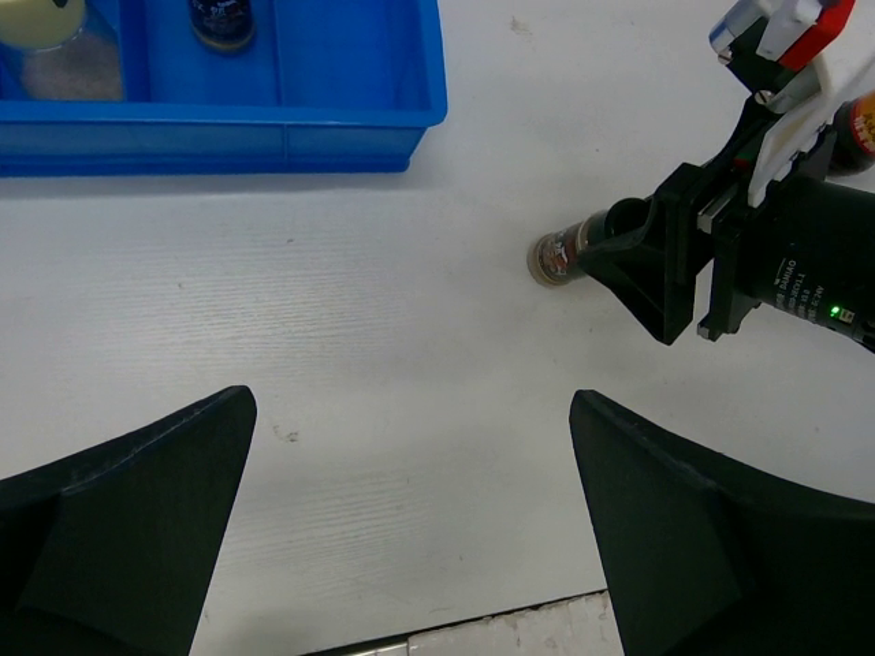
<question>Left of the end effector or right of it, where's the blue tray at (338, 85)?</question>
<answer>left</answer>
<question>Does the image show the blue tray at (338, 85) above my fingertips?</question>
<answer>yes</answer>
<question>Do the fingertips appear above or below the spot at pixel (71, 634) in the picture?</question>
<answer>above</answer>
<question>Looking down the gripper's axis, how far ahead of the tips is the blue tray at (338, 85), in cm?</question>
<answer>about 28.9 cm</answer>
